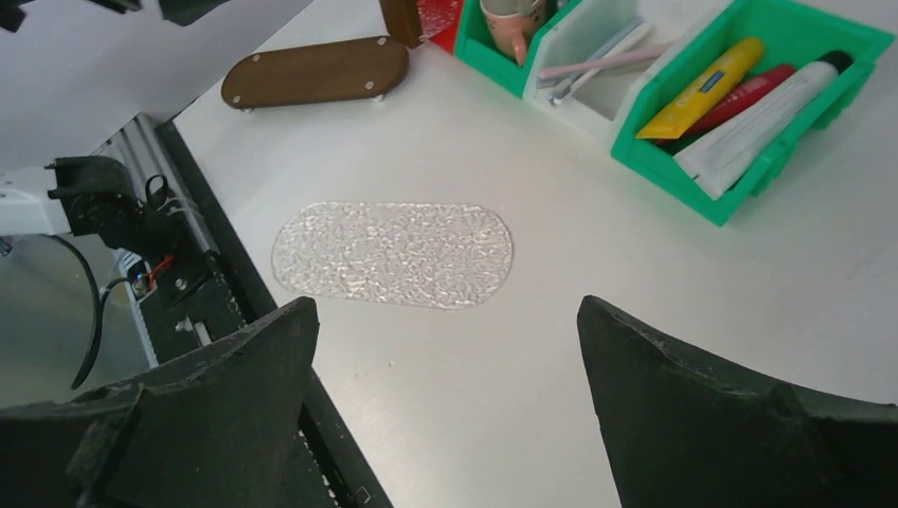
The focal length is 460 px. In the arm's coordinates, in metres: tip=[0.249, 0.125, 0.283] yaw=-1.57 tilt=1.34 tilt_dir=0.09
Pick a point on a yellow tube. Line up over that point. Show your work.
Yellow tube: at (721, 76)
Spot straight below the gripper: (560, 402)
Offset right in the picture ~ 0.174 m
Offset up in the picture ~ 0.266 m
Picture right, in the arm's axes = (cos(yaw), sin(yaw)) = (cos(-1.57), sin(-1.57)) = (0.001, -1.000)
Picture up, in the arm's axes = (-sin(yaw), cos(yaw)) = (1.000, 0.001)
Move = offset right * picture right + offset up * picture up = 0.174 * (0.001, -1.000) + 0.266 * (1.000, 0.001) = (0.266, -0.174) m
Target = tip + move = (0.249, 0.125) + (0.266, -0.174) = (0.515, -0.049) m
Length of the move = sqrt(0.266**2 + (-0.174)**2) = 0.318 m
Lined up already (within 0.02 m)? 0.318 >= 0.02, so no
